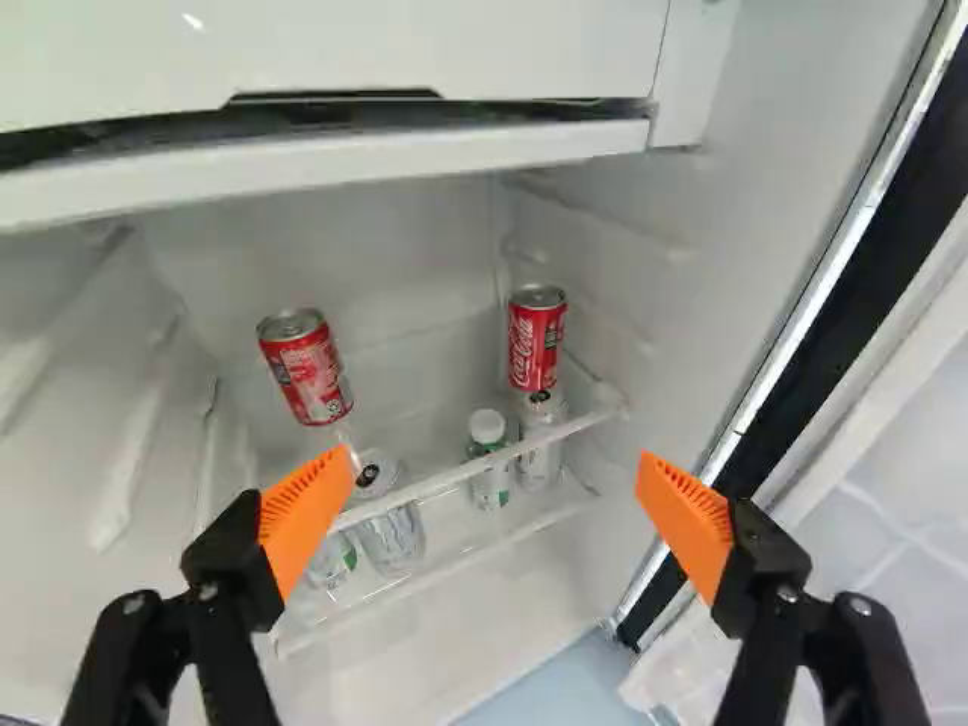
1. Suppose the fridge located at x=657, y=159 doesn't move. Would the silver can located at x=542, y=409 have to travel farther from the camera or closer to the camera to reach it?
closer
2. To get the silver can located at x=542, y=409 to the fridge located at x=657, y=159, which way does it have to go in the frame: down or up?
up
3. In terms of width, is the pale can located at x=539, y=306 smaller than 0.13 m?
yes
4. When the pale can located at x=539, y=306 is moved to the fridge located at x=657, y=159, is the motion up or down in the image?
up
